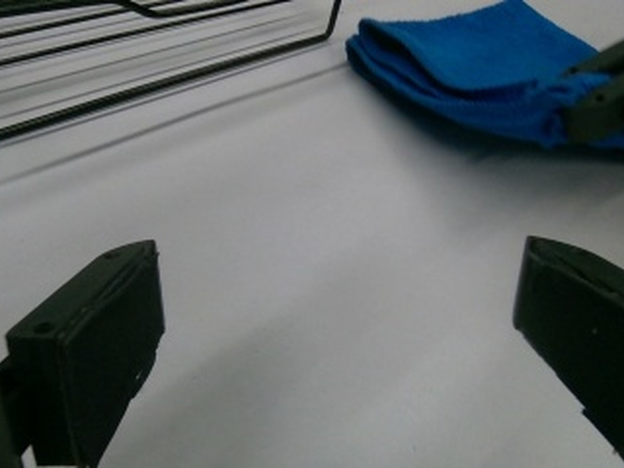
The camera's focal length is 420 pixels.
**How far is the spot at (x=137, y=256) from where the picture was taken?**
approximately 8.1 centimetres

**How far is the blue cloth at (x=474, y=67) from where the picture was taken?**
approximately 24.8 centimetres

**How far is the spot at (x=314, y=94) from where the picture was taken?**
approximately 23.3 centimetres

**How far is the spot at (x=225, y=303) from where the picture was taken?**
approximately 15.2 centimetres

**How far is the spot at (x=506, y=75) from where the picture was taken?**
approximately 24.8 centimetres

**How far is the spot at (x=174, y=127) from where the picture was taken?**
approximately 20.0 centimetres

